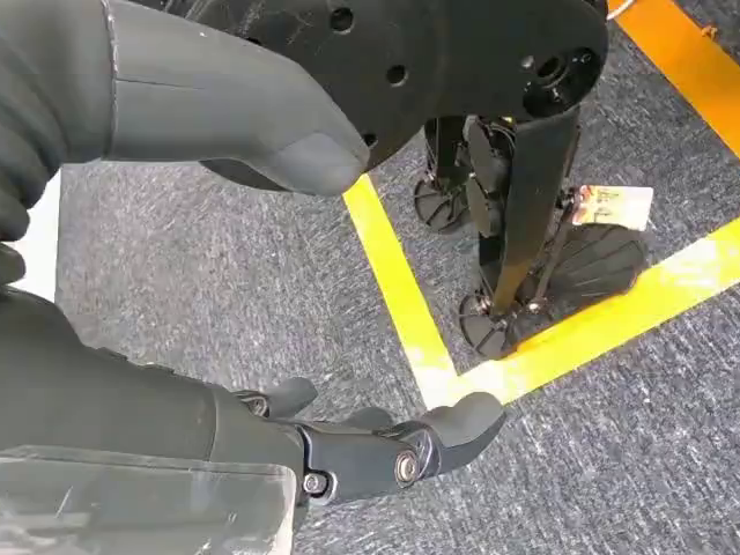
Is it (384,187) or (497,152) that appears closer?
(497,152)

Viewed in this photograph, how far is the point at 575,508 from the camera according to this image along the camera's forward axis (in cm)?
50.1

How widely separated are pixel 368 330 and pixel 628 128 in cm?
41.4

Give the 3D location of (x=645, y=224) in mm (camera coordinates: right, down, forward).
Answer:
(293, -56, 530)

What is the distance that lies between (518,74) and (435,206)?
0.43 m

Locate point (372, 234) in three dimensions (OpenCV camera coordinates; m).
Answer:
(0.004, -0.065, 0.756)

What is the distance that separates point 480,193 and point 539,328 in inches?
9.26

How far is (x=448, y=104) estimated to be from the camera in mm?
254

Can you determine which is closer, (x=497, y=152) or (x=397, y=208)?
(x=497, y=152)

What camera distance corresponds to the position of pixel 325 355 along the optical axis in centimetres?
75.3

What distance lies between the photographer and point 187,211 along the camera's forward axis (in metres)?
1.05

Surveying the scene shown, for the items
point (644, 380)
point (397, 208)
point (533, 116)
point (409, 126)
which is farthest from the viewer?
point (397, 208)

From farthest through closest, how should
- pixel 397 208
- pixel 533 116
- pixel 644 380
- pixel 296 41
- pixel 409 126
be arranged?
pixel 397 208 → pixel 644 380 → pixel 533 116 → pixel 409 126 → pixel 296 41

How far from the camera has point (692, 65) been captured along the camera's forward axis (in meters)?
0.55

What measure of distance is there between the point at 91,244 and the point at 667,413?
1275 millimetres

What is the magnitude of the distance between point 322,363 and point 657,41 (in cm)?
59.8

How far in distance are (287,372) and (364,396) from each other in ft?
0.51

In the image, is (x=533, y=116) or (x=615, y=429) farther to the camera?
(x=615, y=429)

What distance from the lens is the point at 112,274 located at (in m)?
1.16

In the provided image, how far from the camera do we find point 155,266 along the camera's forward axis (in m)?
1.07

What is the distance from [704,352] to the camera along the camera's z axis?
47.2 centimetres

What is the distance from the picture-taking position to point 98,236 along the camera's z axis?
4.086 feet

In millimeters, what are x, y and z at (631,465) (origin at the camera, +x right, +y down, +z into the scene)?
(255, 183, 482)
